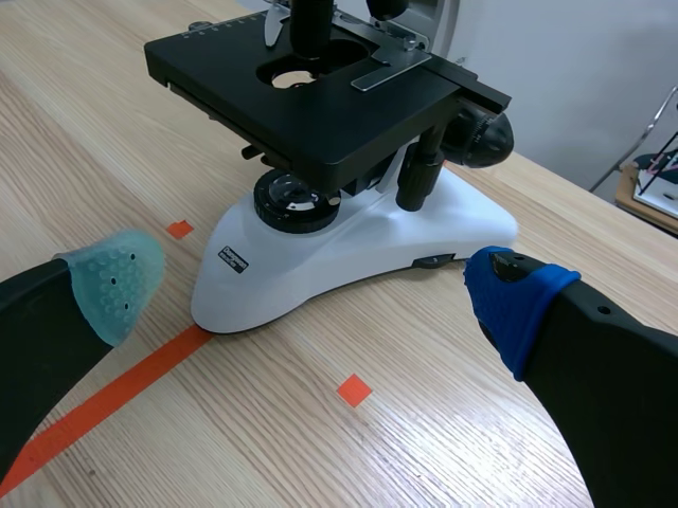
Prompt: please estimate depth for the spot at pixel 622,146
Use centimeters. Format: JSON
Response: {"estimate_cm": 127.2}

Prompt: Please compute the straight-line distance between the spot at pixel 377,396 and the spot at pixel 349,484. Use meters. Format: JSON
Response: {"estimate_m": 0.063}

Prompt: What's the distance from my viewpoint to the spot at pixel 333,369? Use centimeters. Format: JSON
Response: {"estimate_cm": 31.3}

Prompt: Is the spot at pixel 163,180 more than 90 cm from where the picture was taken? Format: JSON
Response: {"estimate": false}

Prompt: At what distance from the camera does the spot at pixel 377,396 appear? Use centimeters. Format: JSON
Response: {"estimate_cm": 30.4}

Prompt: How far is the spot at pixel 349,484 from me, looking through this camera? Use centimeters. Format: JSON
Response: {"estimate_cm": 26.4}

